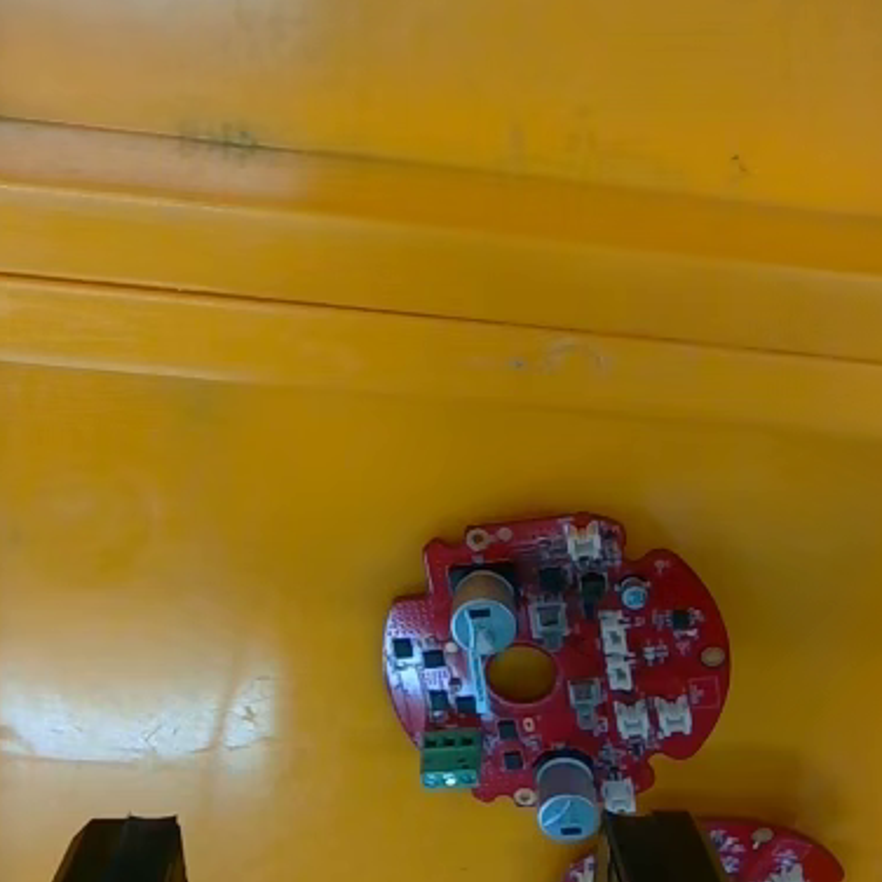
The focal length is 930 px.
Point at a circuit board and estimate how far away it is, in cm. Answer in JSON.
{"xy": [632, 662], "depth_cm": 24.2}
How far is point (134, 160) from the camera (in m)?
0.193
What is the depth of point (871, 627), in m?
0.259
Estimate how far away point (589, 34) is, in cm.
20.3
